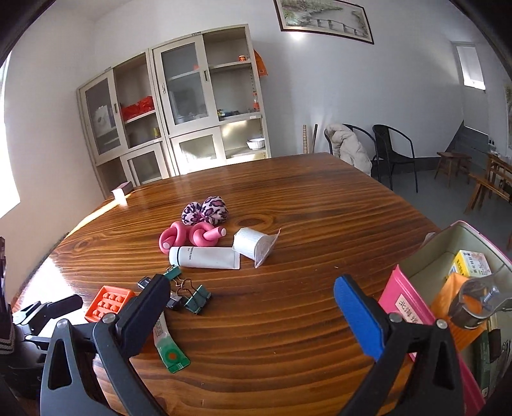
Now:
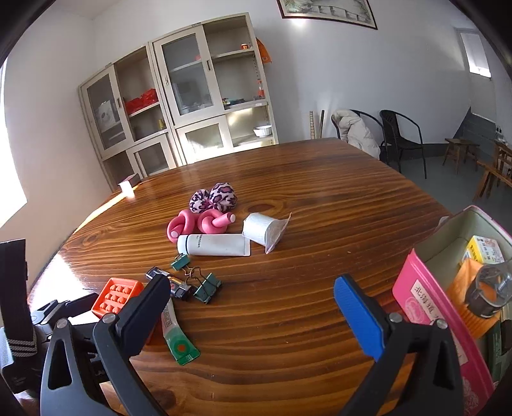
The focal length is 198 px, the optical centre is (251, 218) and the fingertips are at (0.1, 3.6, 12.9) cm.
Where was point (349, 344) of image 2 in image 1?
[334, 356]
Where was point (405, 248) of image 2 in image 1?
[391, 263]
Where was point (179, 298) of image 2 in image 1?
[170, 308]
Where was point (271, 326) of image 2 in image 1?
[260, 338]
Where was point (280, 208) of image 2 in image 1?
[270, 222]
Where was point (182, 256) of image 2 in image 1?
[173, 267]
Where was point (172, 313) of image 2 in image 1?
[163, 322]
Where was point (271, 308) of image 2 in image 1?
[259, 320]
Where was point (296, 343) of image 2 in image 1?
[283, 353]
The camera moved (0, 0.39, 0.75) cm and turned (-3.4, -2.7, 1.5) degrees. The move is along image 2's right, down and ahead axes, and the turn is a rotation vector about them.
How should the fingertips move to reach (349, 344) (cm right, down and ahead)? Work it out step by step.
Same point in image 1: (334, 356)
Lens distortion: too large to triangulate
Depth by eye ≈ 12.8 cm
Right of the camera ≈ 8.4 cm
Down from the camera ≈ 10.8 cm
Offset = (right, down, depth) - fingertips = (8.4, 10.8, 12.8) - (0.1, 3.6, 12.9) = (8.3, 7.2, -0.1) cm
Between the fingers? no
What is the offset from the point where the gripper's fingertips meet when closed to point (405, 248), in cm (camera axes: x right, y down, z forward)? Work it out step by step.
Same point in image 1: (391, 263)
Lens distortion: too large to triangulate
Depth by eye ≈ 19.3 cm
Right of the camera ≈ 19.6 cm
Down from the camera ≈ 3.7 cm
Offset = (right, down, depth) - fingertips = (19.6, 3.7, 19.3) - (0.1, 3.6, 12.9) = (19.5, 0.1, 6.4) cm
Between the fingers? no
